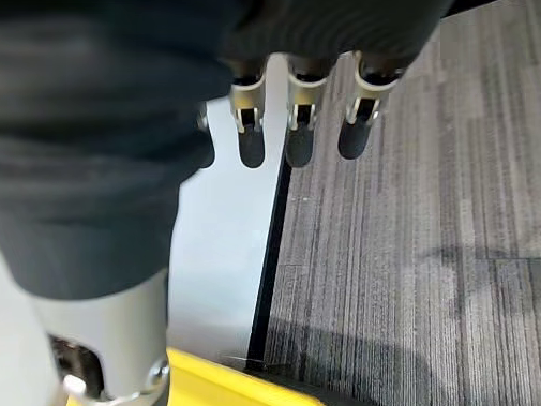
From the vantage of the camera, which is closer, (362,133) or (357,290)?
(362,133)

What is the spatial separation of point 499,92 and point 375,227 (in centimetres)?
32.9

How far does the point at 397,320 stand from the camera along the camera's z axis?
578 mm

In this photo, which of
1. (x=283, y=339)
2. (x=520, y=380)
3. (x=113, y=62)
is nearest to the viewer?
(x=113, y=62)

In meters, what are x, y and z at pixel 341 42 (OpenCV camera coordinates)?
(0.016, -0.037, 0.085)

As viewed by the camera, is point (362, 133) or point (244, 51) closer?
point (244, 51)

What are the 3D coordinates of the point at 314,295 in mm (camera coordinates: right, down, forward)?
(85, 179, 655)

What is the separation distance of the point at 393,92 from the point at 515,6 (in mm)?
269

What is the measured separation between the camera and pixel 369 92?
15.3 cm

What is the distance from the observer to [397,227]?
2.125 feet

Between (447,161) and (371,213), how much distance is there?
160mm

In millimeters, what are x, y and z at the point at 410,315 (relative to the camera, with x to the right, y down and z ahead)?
(230, 187, 574)

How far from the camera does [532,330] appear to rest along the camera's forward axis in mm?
505

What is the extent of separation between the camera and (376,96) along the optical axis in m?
0.156

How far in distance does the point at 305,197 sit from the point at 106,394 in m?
0.713

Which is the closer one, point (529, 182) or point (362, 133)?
point (362, 133)

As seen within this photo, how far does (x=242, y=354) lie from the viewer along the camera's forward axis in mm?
661

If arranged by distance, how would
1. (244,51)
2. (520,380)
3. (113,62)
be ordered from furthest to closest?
(520,380) > (244,51) > (113,62)

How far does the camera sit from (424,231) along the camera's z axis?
626mm

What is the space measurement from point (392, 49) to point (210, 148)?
0.208 feet

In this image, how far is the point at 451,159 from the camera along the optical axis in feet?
2.175

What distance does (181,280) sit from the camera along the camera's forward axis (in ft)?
1.783

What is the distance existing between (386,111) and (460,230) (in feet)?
0.979
